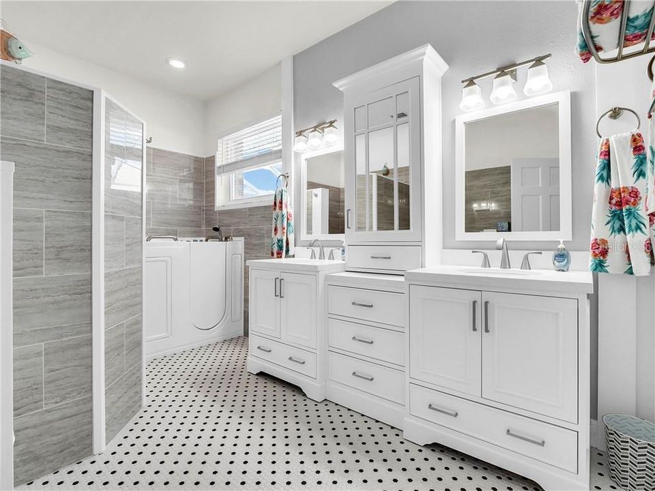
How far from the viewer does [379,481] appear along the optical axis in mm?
1425

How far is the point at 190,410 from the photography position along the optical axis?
2.02m

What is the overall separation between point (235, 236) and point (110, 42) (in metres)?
2.11

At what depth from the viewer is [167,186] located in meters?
3.88

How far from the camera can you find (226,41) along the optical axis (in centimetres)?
296

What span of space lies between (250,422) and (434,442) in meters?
0.99

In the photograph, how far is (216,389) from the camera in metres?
2.29

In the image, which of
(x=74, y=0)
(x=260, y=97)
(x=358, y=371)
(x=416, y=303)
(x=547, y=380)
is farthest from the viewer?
(x=260, y=97)

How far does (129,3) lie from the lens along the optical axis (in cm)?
250

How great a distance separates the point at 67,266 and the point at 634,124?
2730mm

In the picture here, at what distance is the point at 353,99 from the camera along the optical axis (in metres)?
2.39

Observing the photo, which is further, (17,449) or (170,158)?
(170,158)

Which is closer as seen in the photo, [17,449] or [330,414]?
[17,449]

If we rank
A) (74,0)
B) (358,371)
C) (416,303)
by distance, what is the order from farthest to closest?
(74,0)
(358,371)
(416,303)

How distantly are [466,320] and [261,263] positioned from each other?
1.53m

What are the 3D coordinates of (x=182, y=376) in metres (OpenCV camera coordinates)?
(-1.11, 1.00, 2.54)

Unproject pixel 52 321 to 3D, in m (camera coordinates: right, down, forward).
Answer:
(-1.21, 0.34, 1.46)

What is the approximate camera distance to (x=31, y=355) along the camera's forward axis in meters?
1.41

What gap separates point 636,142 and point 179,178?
4.06 m

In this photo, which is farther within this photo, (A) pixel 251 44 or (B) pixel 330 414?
(A) pixel 251 44

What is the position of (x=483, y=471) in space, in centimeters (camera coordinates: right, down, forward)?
(70, 102, 149)

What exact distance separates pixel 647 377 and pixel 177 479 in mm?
2178

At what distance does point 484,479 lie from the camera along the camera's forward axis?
4.74 feet
